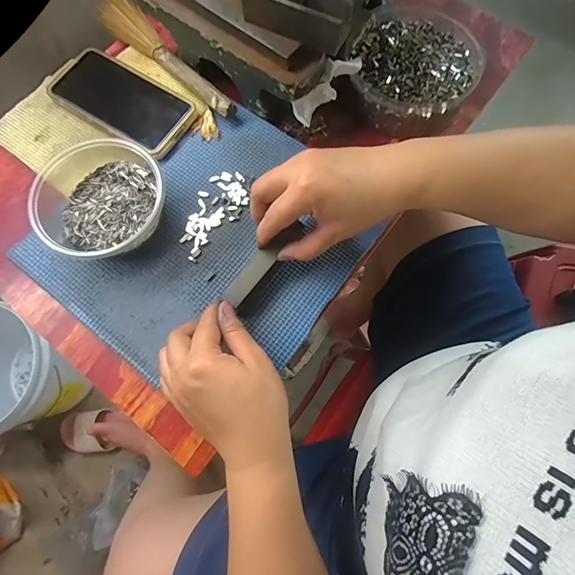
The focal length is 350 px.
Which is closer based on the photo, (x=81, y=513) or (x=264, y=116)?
(x=264, y=116)

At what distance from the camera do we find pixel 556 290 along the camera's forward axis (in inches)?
24.89

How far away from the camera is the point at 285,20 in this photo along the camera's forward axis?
29.2 centimetres

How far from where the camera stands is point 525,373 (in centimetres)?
19.4

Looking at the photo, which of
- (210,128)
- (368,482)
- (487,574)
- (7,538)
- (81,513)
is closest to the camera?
(487,574)

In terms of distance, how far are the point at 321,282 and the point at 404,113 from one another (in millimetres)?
191

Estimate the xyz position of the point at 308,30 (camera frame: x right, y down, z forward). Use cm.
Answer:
(1.8, -21.6, 29.0)

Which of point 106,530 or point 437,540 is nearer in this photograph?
point 437,540

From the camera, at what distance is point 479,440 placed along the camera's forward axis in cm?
19.5

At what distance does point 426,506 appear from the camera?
0.187 meters

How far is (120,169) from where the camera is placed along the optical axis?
0.330 m

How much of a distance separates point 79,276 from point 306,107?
0.279m

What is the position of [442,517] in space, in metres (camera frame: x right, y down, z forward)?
(0.080, 0.118, 0.178)

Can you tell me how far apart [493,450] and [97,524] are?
883 millimetres

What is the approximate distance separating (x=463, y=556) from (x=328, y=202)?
0.211m

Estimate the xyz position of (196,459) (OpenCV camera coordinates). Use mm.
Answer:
(-78, 147, 295)

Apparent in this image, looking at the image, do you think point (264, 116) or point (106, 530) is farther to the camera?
point (106, 530)

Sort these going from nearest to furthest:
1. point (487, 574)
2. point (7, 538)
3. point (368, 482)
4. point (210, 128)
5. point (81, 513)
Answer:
point (487, 574), point (368, 482), point (210, 128), point (7, 538), point (81, 513)

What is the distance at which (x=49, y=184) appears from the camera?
0.359 metres

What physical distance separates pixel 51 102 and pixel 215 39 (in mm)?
207

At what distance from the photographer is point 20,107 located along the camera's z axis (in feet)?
1.272

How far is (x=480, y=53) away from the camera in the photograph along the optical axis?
0.363 metres

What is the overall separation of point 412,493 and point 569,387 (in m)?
0.102
